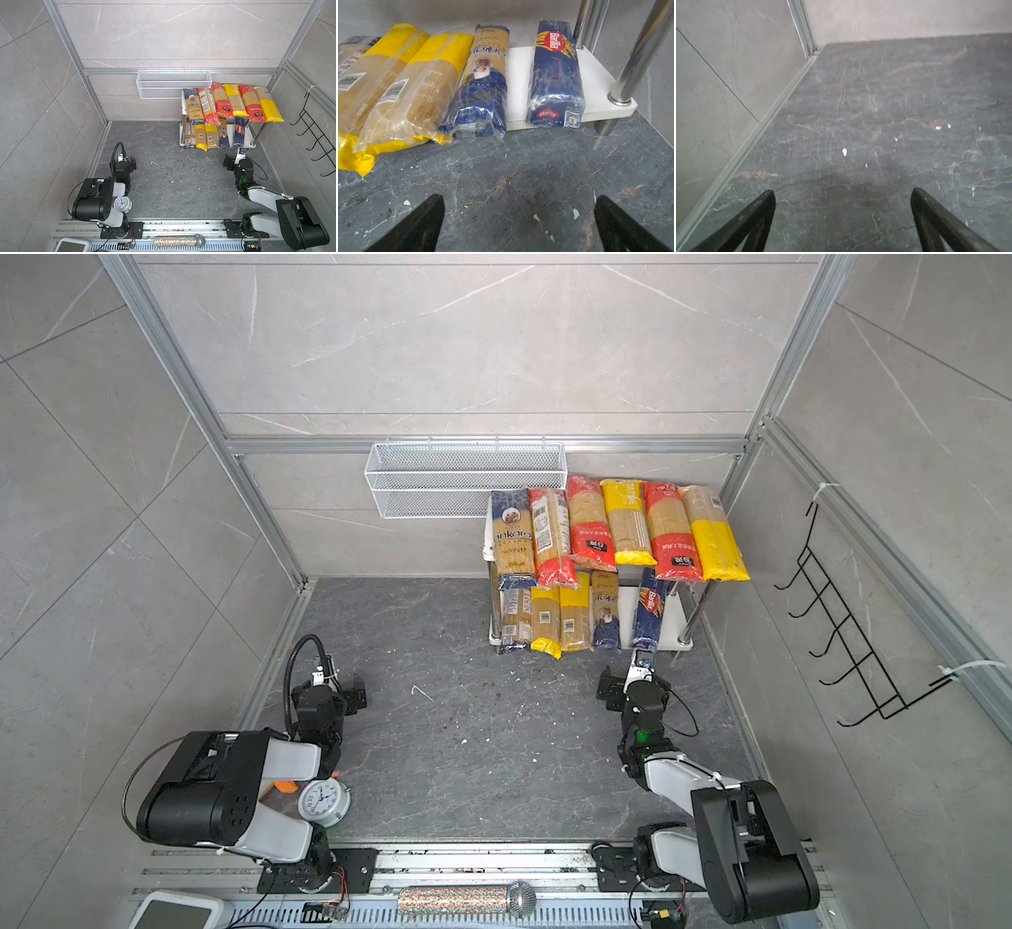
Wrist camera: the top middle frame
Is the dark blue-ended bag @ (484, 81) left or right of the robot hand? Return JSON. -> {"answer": "left"}
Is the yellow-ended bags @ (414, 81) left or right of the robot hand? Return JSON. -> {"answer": "left"}
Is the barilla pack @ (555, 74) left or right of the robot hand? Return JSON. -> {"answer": "right"}
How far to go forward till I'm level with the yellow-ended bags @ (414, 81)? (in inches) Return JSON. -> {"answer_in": 4.7}
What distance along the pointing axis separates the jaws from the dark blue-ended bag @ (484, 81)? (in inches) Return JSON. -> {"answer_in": 4.9}
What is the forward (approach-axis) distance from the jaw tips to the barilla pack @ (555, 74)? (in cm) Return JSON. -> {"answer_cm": 12.0}
